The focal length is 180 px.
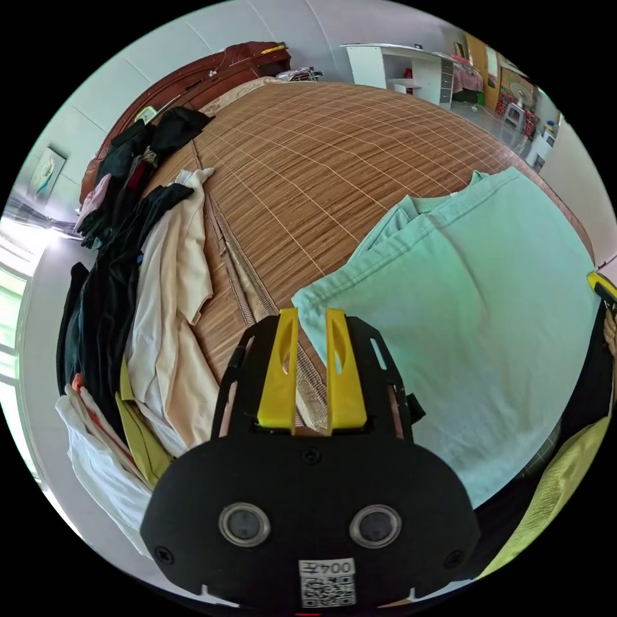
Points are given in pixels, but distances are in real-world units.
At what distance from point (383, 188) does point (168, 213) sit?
58.3 cm

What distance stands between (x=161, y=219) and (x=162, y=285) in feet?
0.721

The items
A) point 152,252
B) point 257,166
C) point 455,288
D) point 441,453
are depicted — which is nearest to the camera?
point 441,453

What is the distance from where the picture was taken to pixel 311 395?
26.2 cm

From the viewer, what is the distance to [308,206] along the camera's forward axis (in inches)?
13.33

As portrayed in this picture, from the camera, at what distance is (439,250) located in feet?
0.798

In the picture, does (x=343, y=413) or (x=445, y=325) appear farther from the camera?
(x=445, y=325)

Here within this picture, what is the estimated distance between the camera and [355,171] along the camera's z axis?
0.330m

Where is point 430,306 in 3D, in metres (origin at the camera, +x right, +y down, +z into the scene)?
(0.175, -0.012, 0.230)

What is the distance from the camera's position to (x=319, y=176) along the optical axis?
0.351 metres

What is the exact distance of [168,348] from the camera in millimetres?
320

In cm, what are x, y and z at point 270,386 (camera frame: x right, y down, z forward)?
(-1.7, 3.0, 7.2)

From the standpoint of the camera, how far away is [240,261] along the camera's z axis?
1.156ft

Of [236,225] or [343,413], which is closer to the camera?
[343,413]

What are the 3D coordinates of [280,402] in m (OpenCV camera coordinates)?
(-0.012, 0.034, 0.067)

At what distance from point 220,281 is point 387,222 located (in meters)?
0.345

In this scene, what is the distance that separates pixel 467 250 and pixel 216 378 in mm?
521

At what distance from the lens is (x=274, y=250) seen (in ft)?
1.099

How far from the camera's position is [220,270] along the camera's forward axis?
364mm

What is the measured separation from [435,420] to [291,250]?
0.359 meters

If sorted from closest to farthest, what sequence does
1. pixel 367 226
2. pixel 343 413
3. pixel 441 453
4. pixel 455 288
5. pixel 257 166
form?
pixel 343 413, pixel 441 453, pixel 455 288, pixel 367 226, pixel 257 166

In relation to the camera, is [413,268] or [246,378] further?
[413,268]

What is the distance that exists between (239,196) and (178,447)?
0.645m
